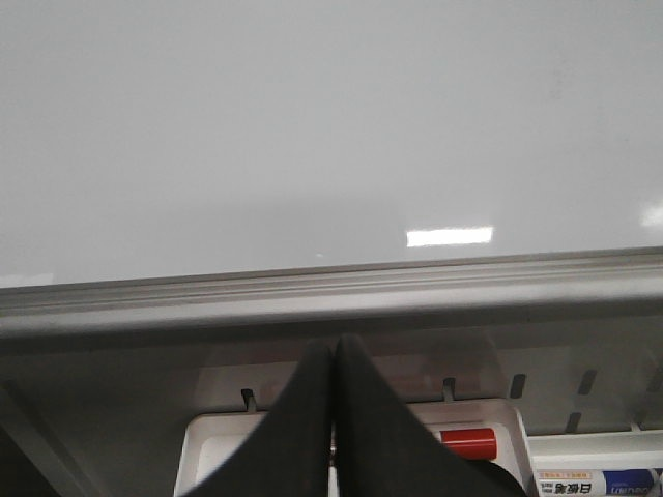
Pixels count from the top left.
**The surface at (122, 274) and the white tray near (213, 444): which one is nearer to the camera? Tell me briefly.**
The surface at (122, 274), by the look of it.

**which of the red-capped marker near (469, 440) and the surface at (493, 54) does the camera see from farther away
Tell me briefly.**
My answer is the red-capped marker near (469, 440).

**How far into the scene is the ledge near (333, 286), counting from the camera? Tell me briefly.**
I'd estimate 0.200 metres.

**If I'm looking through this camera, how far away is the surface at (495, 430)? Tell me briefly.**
The depth is 0.308 metres.

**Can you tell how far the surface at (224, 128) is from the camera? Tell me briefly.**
Roughly 0.202 metres from the viewpoint.

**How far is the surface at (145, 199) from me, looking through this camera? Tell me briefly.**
Around 0.204 metres.

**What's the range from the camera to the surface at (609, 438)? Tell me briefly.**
That's 0.329 metres.

